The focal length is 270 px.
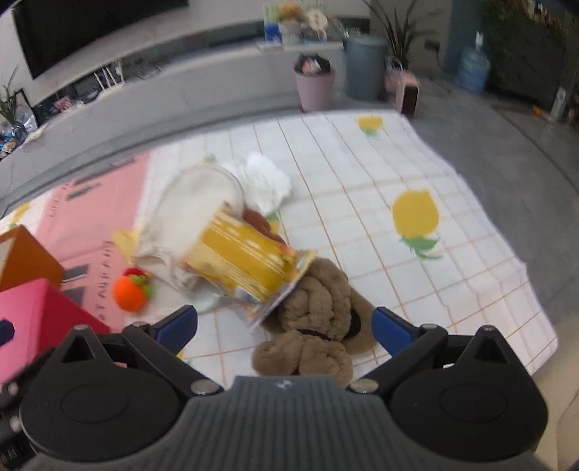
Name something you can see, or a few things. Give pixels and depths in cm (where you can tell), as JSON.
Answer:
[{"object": "yellow striped packet", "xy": [242, 257]}, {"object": "cream cloth bag", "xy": [195, 203], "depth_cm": 29.6}, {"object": "tablecloth", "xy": [452, 261], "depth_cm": 29.0}, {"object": "white crumpled cloth", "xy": [266, 181], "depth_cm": 38.1}, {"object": "orange knitted ball", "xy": [130, 290], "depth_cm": 27.1}]

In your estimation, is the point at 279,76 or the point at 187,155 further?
the point at 279,76

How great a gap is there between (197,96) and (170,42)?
1.550 ft

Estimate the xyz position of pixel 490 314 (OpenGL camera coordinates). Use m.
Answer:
(0.236, -0.084, -0.242)

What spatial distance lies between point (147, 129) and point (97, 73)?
2.082ft

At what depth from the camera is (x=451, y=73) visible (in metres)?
1.592

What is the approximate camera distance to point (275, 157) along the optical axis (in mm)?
423

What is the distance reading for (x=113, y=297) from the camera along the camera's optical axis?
28.8 centimetres

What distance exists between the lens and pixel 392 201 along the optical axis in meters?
0.353

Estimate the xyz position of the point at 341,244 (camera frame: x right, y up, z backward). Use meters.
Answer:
(0.063, -0.002, -0.316)

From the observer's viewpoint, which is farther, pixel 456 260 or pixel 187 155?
pixel 187 155

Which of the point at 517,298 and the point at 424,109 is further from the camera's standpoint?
the point at 424,109

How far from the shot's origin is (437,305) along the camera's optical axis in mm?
259

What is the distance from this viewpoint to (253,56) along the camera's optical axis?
126.7 cm

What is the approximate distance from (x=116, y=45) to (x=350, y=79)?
1.517 meters

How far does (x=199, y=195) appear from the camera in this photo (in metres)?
0.298

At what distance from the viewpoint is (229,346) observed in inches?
9.89

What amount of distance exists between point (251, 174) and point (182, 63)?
1.535m
